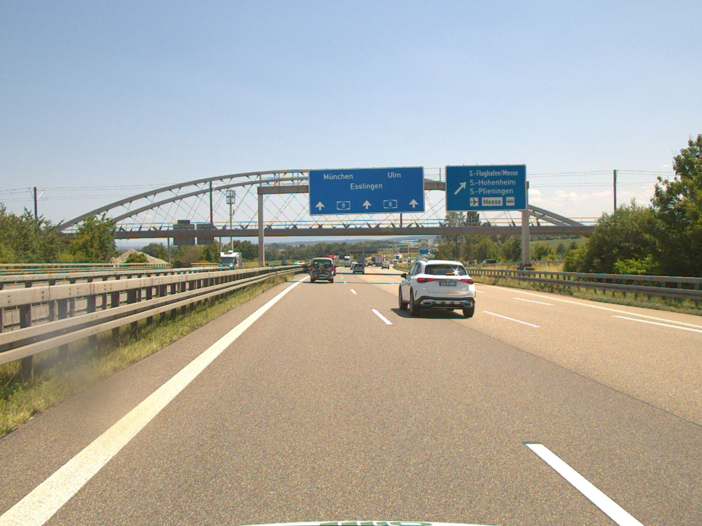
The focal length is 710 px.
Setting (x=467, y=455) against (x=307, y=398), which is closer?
(x=467, y=455)

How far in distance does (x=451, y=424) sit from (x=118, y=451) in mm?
3114

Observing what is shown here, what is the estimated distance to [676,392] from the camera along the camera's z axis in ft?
29.8

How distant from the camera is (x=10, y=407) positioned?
7.37 meters

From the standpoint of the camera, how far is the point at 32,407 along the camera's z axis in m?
7.03

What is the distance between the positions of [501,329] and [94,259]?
228ft

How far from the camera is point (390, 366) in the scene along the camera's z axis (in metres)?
10.8

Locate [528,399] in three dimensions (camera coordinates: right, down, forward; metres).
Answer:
(2.11, 1.54, 8.45)

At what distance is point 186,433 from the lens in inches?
255

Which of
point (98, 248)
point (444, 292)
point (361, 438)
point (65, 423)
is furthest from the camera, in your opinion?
point (98, 248)

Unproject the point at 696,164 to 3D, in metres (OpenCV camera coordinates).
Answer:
(16.13, -4.40, 33.37)

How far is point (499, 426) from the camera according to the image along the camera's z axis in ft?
22.9

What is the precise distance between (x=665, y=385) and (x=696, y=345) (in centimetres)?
582

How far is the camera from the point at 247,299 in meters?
29.1

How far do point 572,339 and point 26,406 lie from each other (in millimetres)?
11400

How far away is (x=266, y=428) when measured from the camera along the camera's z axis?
263 inches

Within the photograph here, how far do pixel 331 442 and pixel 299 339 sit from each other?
815 cm

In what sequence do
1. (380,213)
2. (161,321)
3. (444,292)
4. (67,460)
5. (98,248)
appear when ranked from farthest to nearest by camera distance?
1. (98,248)
2. (380,213)
3. (444,292)
4. (161,321)
5. (67,460)

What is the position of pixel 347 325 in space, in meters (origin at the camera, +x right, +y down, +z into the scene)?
(-0.09, 1.50, 17.85)

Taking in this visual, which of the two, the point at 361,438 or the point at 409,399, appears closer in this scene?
the point at 361,438

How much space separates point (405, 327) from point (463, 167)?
41008 mm

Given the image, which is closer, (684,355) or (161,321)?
(684,355)

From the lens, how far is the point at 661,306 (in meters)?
26.9
